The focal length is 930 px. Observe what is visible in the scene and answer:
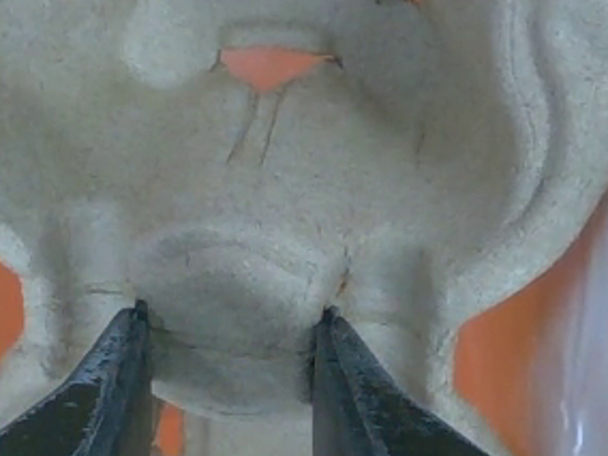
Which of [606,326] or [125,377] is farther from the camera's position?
[606,326]

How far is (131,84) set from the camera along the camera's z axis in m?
0.154

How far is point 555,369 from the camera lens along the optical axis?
5.70 inches

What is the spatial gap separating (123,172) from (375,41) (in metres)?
0.047

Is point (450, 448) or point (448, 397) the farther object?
point (448, 397)

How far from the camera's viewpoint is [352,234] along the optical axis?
0.460ft

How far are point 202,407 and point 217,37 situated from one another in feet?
0.204

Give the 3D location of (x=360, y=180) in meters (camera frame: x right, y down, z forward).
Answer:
(0.009, -0.007, 0.145)

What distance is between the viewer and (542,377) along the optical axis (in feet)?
0.483

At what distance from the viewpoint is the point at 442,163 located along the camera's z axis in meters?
0.141

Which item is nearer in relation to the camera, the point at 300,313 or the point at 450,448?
the point at 450,448

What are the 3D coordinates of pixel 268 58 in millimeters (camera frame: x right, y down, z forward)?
(-6, -29, 159)

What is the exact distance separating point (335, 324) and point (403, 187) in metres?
0.025

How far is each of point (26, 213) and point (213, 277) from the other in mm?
31

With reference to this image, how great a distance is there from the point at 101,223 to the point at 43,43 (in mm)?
29

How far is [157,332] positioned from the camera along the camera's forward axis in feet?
0.474

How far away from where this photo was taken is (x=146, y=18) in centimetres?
15.6

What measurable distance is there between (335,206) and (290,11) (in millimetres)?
37

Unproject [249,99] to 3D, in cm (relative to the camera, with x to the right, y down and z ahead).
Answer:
(-0.9, -2.2, 15.5)

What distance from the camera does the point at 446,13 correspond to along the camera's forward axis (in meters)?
0.136

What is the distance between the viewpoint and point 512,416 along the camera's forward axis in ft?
0.502
